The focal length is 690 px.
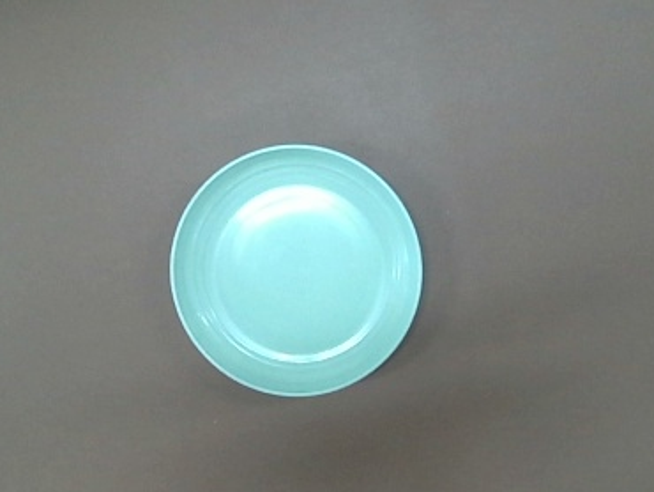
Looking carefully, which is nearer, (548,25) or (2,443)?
(548,25)

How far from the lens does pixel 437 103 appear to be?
549 mm

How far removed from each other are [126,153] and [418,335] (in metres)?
0.281

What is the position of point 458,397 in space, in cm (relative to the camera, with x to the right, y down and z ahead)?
(10.8, 12.5, 56.0)

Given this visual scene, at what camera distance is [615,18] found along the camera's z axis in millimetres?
540

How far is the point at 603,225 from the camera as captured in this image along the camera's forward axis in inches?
21.60

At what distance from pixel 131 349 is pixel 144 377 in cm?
2.6

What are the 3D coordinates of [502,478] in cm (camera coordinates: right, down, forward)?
(14.7, 19.4, 56.2)

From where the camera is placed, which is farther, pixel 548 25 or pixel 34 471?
pixel 34 471

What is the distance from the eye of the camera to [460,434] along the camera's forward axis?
561mm

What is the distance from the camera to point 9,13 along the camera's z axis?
1.834ft

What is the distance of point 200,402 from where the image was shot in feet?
1.869

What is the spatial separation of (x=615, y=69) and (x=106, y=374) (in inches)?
18.87

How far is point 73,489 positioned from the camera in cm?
57.8

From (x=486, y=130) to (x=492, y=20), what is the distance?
0.084 meters

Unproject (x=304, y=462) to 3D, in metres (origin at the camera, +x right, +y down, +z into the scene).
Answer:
(-0.019, 0.183, 0.568)

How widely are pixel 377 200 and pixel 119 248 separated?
216mm

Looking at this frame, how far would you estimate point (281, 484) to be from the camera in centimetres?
57.0

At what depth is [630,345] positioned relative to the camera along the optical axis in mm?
553

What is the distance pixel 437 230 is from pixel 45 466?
1.283 ft
